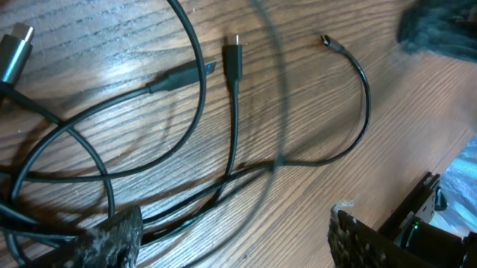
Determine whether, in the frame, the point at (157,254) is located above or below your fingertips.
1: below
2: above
1

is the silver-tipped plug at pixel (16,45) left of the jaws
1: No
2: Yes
2

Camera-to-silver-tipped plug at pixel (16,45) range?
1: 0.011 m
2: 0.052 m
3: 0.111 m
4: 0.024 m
3

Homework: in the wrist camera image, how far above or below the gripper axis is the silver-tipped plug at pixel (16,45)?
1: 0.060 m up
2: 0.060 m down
1

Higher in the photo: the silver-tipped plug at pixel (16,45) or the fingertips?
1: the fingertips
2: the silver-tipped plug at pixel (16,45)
2

